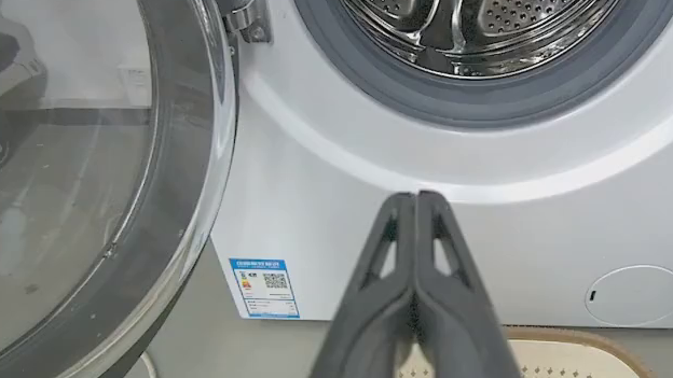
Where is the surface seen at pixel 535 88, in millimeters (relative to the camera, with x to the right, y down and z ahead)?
(185, -94, 473)

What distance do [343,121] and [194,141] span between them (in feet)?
0.669

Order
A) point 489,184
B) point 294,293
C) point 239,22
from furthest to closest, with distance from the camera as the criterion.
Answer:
1. point 294,293
2. point 489,184
3. point 239,22

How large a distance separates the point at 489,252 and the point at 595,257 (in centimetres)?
11.9

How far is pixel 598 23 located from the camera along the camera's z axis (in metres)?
0.448

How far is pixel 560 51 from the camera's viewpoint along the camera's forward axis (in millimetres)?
472

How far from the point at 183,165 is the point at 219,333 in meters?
0.459

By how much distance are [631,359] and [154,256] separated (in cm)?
40.6

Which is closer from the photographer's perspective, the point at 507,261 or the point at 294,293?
the point at 507,261

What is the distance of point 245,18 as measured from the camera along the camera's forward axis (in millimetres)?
455

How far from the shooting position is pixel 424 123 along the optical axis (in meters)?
0.513

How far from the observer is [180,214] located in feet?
1.129

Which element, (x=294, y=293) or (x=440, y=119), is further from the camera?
(x=294, y=293)

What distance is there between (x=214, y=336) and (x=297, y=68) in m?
0.418

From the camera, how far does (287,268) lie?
650mm

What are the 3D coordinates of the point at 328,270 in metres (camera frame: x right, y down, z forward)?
(-0.009, 0.098, 0.640)

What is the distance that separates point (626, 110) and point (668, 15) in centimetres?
9.3

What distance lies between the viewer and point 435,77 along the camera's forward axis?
51.9cm

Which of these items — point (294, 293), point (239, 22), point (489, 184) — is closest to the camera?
point (239, 22)

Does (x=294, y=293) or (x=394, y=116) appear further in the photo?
(x=294, y=293)

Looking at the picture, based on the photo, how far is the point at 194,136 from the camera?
1.154 ft

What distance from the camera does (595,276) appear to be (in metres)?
0.567

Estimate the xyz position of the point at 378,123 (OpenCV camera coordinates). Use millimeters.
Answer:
(41, -64, 522)
